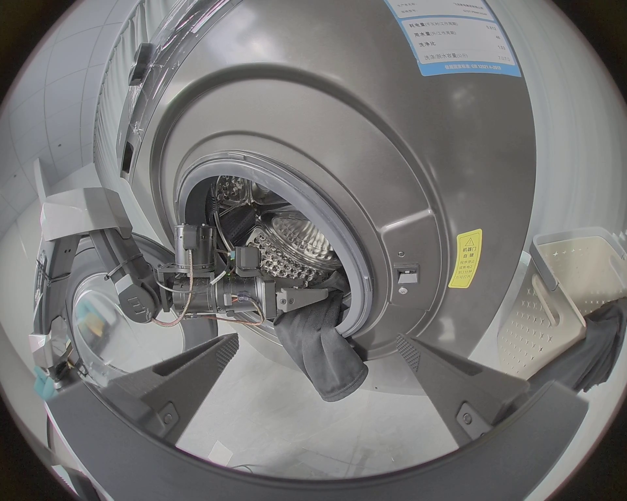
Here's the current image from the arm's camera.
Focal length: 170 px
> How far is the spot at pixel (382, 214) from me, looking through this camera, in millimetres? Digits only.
116
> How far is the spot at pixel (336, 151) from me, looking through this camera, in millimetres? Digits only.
101
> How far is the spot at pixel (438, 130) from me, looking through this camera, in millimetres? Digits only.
67
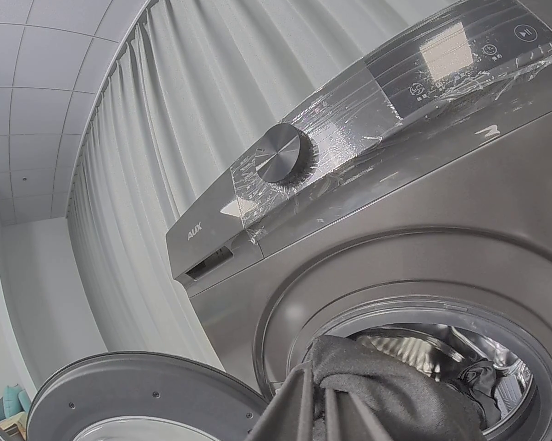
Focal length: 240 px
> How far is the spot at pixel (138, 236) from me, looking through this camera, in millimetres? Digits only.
1585
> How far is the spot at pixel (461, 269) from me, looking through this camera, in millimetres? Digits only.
157
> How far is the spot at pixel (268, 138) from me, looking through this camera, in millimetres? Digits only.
238
